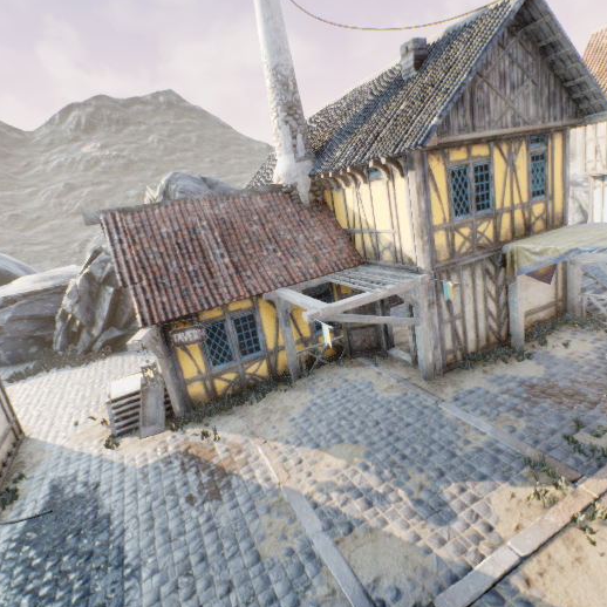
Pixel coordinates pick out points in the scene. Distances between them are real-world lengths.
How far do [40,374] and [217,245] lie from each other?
11282 mm

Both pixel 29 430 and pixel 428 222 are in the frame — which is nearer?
pixel 428 222

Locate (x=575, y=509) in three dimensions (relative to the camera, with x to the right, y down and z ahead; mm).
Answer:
(4165, 3132, 5674)

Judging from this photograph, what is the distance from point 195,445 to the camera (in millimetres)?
9262

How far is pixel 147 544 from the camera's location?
6.75 metres

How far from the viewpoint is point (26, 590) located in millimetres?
6364

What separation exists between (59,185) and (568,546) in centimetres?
8382

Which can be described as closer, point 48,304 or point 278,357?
point 278,357

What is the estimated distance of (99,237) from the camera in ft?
169

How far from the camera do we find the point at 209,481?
26.2ft

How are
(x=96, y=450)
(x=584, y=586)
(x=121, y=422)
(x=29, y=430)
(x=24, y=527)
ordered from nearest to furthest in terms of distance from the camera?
(x=584, y=586) → (x=24, y=527) → (x=96, y=450) → (x=121, y=422) → (x=29, y=430)

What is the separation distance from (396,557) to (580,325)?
31.1 ft

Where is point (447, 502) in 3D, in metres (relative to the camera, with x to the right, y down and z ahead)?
(2.43, 3.34, 6.33)

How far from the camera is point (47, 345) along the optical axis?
19.3 meters

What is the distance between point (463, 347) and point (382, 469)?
15.3ft

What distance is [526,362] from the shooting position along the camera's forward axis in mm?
9947

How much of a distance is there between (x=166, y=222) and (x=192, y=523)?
771cm

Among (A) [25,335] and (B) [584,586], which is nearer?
(B) [584,586]

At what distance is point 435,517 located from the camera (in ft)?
20.0

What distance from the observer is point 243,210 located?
11.8 m

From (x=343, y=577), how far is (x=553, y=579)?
2.77m

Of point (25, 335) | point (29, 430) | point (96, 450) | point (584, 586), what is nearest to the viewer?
point (584, 586)

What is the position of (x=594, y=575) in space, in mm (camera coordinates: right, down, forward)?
(3774, 3519, 4825)
